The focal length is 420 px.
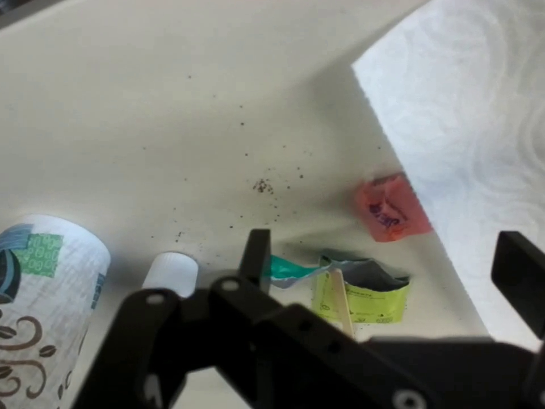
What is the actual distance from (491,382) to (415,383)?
0.021m

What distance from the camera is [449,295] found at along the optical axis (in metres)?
0.257

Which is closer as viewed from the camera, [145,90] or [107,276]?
[145,90]

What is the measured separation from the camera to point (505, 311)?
0.818ft

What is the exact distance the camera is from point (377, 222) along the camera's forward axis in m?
0.202

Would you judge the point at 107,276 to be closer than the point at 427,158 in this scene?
No

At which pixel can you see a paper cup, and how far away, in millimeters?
[21, 318], 203 millimeters

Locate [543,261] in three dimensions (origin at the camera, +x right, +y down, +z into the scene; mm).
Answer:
(85, 18, 125)

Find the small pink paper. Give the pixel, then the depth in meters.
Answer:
(392, 209), 0.197 meters

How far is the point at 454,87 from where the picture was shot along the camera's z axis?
0.494 feet

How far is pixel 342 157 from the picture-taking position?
18.8 centimetres

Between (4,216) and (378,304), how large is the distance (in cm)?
22.5

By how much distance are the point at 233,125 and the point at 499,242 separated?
118 millimetres

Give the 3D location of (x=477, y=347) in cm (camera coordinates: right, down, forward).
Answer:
(4.6, 3.2, 9.1)

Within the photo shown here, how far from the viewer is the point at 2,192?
0.235 meters

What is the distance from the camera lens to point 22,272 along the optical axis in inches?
8.55

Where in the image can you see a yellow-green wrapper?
[373,304]

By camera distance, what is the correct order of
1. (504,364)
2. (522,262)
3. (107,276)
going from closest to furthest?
(504,364) < (522,262) < (107,276)

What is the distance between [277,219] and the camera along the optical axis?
22.4 centimetres

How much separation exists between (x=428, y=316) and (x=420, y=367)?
0.213 meters
